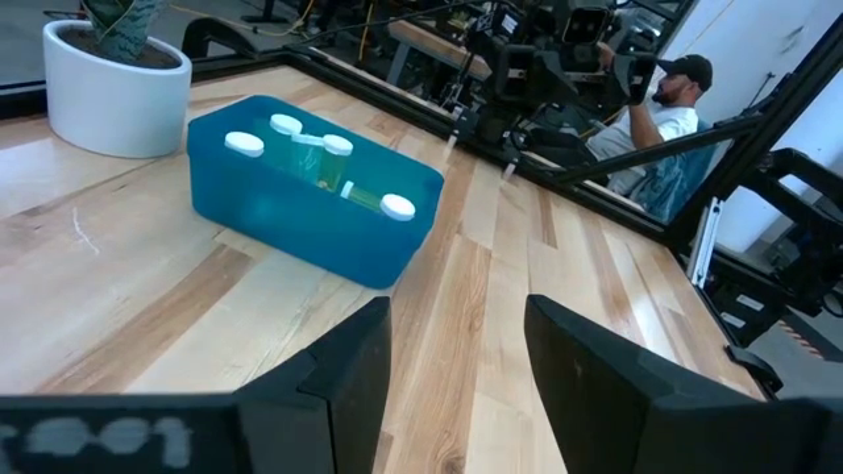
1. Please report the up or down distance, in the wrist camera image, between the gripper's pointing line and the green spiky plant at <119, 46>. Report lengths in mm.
85 mm up
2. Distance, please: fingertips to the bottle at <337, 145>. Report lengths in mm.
298 mm
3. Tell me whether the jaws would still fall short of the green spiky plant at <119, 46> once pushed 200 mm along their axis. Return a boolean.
True
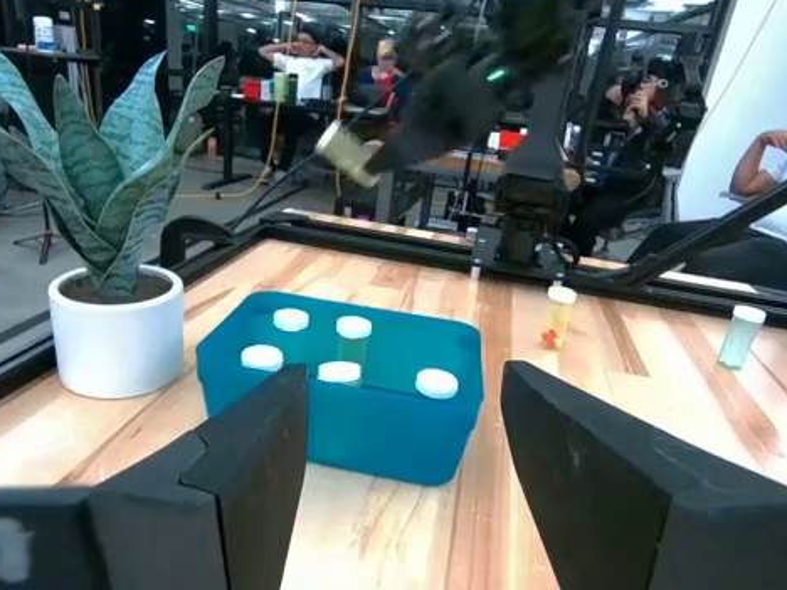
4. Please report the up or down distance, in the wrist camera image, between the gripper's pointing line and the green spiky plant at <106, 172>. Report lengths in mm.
6 mm up
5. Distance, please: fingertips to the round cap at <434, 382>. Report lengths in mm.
252 mm
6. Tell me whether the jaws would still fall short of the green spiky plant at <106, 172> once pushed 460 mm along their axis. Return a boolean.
False
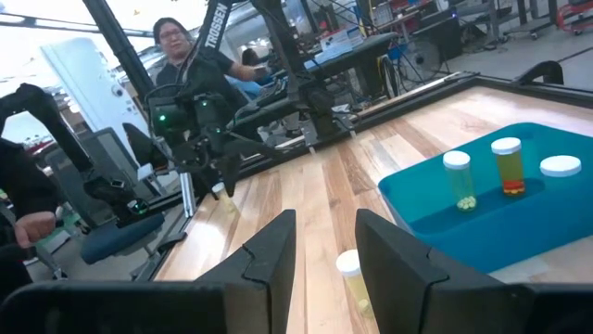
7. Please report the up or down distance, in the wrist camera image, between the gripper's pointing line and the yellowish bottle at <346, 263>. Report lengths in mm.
113 mm down
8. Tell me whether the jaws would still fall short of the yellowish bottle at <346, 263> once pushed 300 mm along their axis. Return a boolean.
False
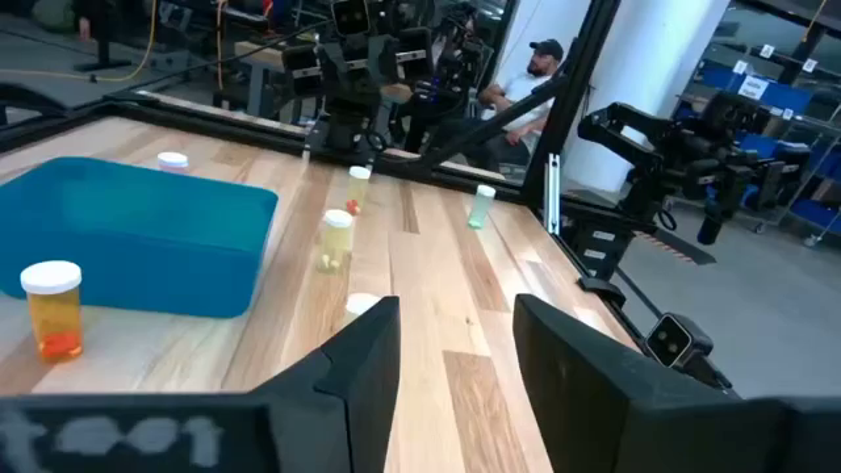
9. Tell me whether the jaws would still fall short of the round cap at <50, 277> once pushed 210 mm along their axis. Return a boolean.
False
